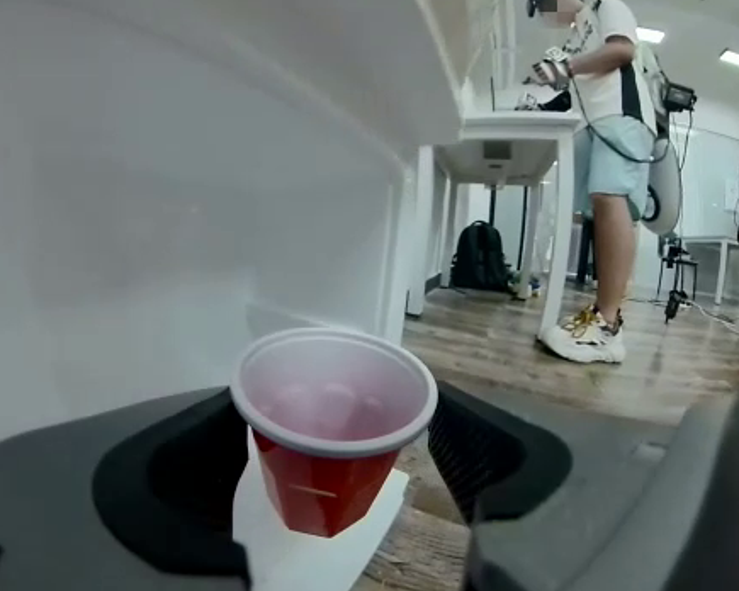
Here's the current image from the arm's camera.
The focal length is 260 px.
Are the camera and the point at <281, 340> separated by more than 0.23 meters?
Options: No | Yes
No
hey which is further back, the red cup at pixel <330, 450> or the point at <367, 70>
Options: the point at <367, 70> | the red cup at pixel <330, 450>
the point at <367, 70>
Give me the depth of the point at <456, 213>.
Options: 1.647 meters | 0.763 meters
1.647 meters
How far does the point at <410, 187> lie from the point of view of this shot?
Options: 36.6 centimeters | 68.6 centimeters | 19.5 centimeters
19.5 centimeters
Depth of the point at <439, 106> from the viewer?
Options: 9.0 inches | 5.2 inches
5.2 inches
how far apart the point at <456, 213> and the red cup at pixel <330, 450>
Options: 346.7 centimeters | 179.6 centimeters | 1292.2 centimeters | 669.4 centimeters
179.6 centimeters
